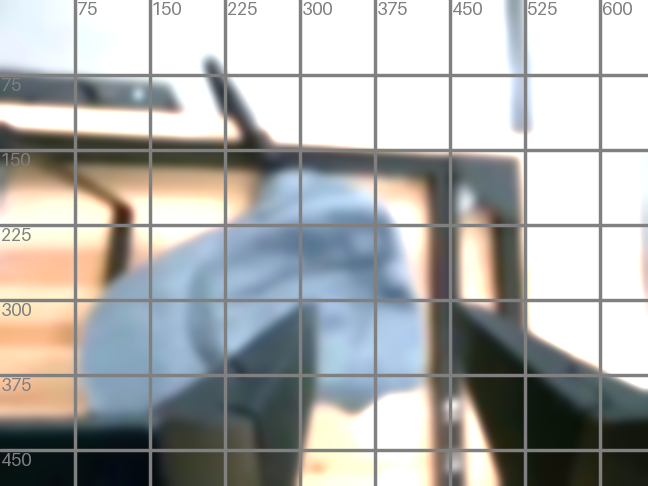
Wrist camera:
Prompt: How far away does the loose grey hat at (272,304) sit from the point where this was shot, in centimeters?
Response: 30.0 centimeters.

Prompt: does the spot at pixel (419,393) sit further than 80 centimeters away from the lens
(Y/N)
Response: N.

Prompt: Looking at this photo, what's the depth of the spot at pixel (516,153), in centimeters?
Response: 36.9 centimeters.

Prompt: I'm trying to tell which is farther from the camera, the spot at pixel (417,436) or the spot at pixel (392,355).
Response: The spot at pixel (417,436).

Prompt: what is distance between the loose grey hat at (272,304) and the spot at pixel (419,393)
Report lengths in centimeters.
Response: 14.1 centimeters.

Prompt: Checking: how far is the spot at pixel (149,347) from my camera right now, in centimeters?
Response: 29.6 centimeters.

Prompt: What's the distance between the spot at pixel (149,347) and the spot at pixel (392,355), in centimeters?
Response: 16.1 centimeters.

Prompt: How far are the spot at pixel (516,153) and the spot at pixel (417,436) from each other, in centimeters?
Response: 25.0 centimeters.

